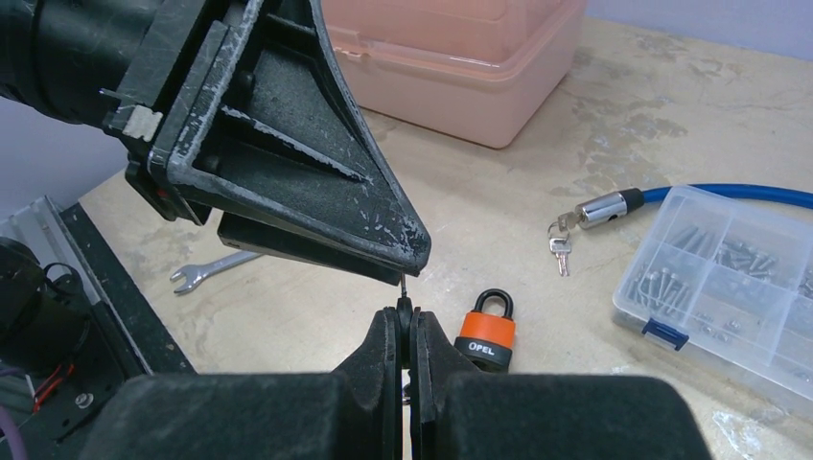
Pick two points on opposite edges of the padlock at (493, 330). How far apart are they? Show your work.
True size ≈ 4.2 cm
Edge pixels: (465, 317), (513, 339)
Size in pixels = √((513 − 465)² + (339 − 317)²) = 53 px
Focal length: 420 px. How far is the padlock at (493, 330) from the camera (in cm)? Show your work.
Depth = focal length × true size / size in pixels = 420 × 4.2 / 53 = 33.3 cm
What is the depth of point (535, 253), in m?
0.395
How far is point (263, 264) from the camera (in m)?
0.449
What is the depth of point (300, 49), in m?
0.140
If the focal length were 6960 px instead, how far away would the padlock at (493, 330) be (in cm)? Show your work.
Depth = focal length × true size / size in pixels = 6960 × 4.2 / 53 = 551.5 cm
